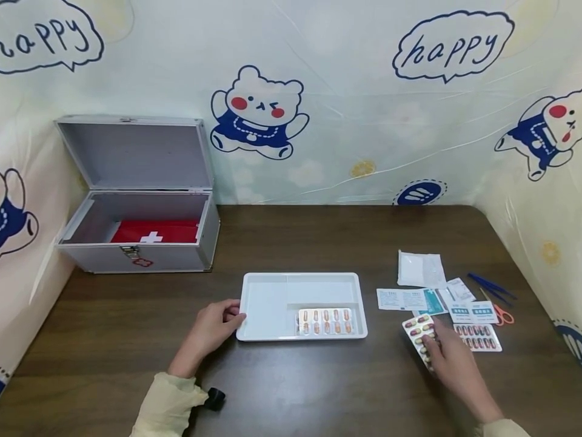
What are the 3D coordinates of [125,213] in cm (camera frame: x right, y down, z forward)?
(-39.7, -1.3, 71.7)

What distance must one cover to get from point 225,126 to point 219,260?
0.322 metres

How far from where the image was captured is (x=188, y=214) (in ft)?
2.411

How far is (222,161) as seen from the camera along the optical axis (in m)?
0.664

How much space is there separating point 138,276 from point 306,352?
39.5 centimetres

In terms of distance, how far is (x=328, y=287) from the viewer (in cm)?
58.6

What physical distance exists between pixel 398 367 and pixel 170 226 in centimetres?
59.8

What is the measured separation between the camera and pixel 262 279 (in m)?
0.582

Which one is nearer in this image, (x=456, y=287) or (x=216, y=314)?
(x=216, y=314)

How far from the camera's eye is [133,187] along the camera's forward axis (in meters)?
0.663

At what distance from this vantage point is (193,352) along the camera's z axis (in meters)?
0.429

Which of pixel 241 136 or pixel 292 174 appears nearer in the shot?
pixel 241 136

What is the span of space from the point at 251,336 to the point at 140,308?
22.5 cm

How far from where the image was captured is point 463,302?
1.919 ft

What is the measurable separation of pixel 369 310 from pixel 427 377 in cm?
15.7

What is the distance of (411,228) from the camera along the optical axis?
0.735 m

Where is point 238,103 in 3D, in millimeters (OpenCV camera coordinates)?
(-96, -237, 536)

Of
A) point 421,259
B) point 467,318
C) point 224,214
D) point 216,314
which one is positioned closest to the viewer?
point 216,314

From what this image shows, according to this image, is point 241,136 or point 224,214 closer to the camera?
point 241,136

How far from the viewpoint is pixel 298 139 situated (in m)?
0.593

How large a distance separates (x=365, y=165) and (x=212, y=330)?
49.0 centimetres

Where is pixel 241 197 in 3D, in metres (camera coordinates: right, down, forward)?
(-0.128, -0.062, 0.757)

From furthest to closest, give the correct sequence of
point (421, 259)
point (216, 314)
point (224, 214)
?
point (224, 214), point (421, 259), point (216, 314)
